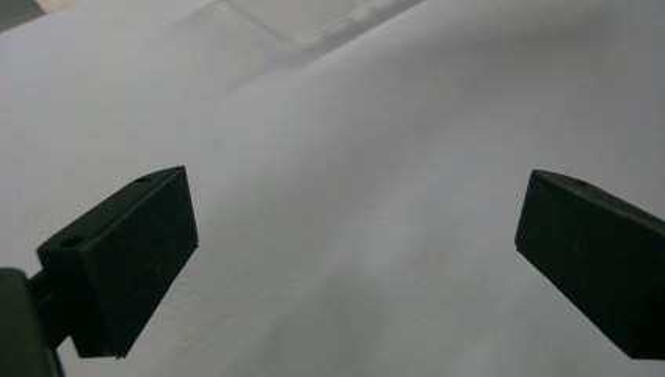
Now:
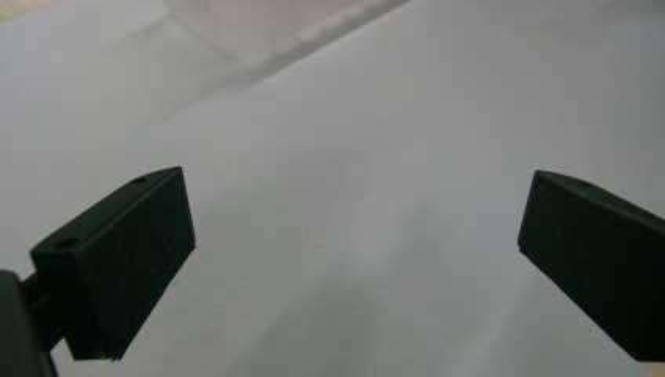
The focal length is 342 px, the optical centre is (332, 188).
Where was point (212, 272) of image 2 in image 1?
[276, 239]
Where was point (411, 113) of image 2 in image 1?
[467, 93]
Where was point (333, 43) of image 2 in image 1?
[384, 23]
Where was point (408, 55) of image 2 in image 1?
[462, 35]
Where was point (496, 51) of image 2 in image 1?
[555, 29]
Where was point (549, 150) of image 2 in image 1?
[615, 130]
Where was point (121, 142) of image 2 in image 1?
[183, 117]
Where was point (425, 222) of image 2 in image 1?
[485, 198]
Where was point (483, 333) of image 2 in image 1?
[548, 307]
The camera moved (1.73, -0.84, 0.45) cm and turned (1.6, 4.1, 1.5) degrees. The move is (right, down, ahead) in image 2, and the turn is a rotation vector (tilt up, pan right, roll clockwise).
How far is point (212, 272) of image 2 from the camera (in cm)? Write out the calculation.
Match in image 1: (276, 239)
Lens distortion: small
Corrected for the turn = (276, 239) rotated by (-1.6, -4.1, -1.5) degrees = (252, 251)
Shift in x = 252 − 212 = 40 px
Pixels from centre = 252 − 332 = -80 px
Depth = (focal length × move right − pixels from centre × move ahead) ÷ shift = (342 × 1.73 − (-80) × 0.45) ÷ 40 = (591.66 − (-36)) ÷ 40 = 627.66 ÷ 40 = 15.7 cm
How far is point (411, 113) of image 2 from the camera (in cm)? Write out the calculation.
Match in image 1: (467, 93)
Lens distortion: small
Corrected for the turn = (467, 93) rotated by (-1.6, -4.1, -1.5) degrees = (436, 102)
Shift in x = 436 − 411 = 25 px
Pixels from centre = 436 − 332 = 104 px
Depth = (focal length × move right − pixels from centre × move ahead) ÷ shift = (342 × 1.73 − 104 × 0.45) ÷ 25 = (591.66 − 46.8) ÷ 25 = 544.86 ÷ 25 = 21.8 cm
